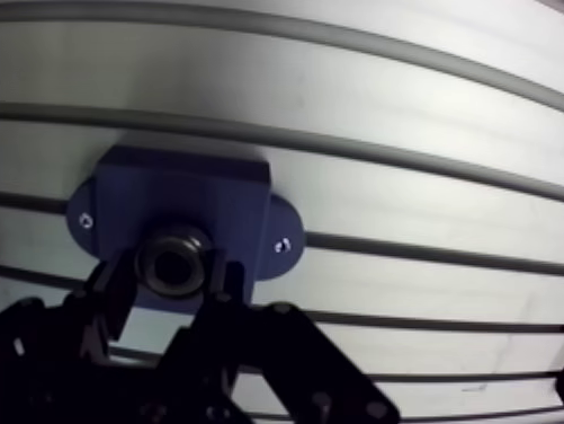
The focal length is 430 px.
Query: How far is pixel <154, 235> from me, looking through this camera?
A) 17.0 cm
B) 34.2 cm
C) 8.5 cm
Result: A
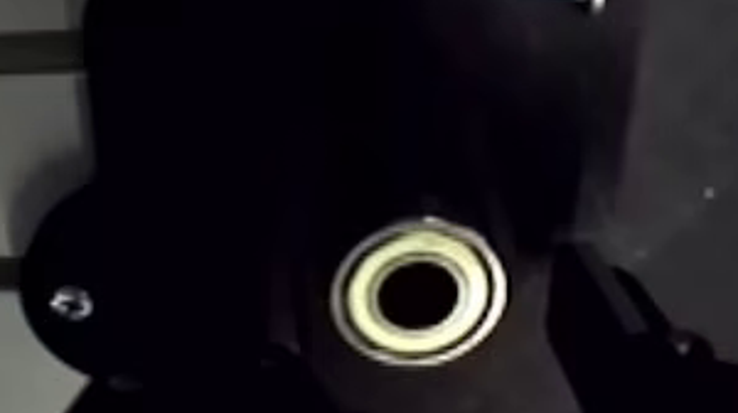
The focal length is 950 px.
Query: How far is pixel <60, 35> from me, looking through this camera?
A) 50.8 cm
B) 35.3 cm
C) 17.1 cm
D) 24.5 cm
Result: C
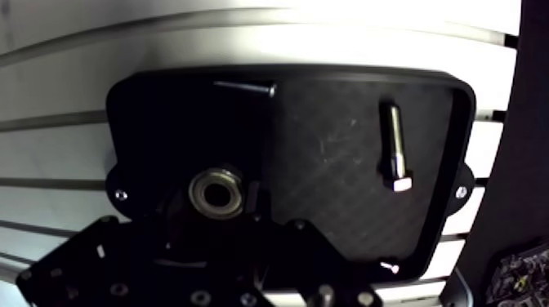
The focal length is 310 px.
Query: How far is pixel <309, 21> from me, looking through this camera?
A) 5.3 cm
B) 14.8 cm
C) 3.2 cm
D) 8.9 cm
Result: B
